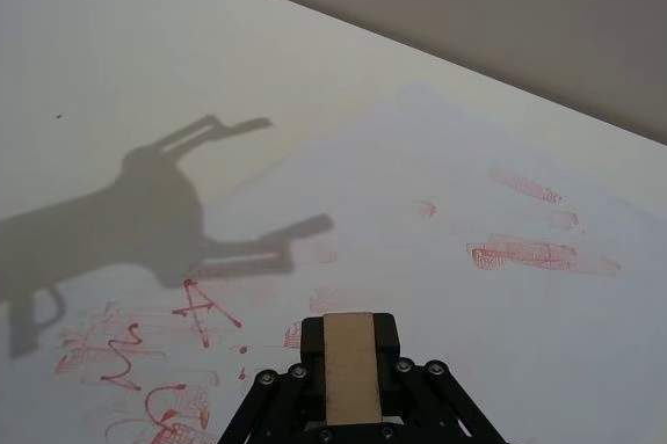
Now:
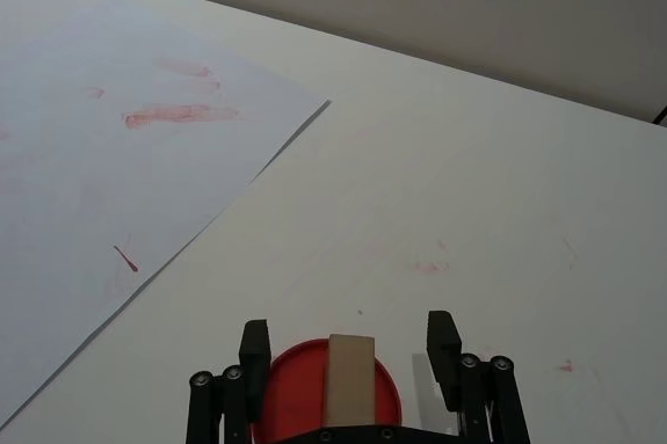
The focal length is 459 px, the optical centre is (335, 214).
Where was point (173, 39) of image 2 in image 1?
[505, 146]
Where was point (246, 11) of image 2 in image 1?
[571, 113]
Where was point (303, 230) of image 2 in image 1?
out of view
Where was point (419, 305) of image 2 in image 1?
out of view
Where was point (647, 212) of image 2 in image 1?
out of view
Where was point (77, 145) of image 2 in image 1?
[416, 281]
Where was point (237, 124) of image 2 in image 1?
[618, 284]
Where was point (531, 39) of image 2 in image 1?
out of view
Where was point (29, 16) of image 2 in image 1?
[338, 97]
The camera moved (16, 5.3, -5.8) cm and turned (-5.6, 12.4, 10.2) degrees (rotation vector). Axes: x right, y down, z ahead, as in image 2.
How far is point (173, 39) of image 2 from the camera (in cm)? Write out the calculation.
Match in image 1: (505, 146)
Lens distortion: small
Without the rotation = (505, 146) rotated by (5.6, -12.4, -10.2) degrees = (384, 84)
Shift in x = 384 - 173 = 211 px
Pixels from centre = 384 - 335 = 49 px
Depth = (focal length * move right - pixels from centre * move ahead) / shift = (459 * 16 - 49 * (-5.8)) / 211 = (7344 - (-284.2)) / 211 = 7628.2 / 211 = 36.2 cm
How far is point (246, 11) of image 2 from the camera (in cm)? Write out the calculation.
Match in image 1: (571, 113)
Lens distortion: small
Without the rotation = (571, 113) rotated by (5.6, -12.4, -10.2) degrees = (438, 45)
Shift in x = 438 - 246 = 192 px
Pixels from centre = 438 - 335 = 103 px
Depth = (focal length * move right - pixels from centre * move ahead) / shift = (459 * 16 - 103 * (-5.8)) / 192 = (7344 - (-597.4)) / 192 = 7941.4 / 192 = 41.4 cm
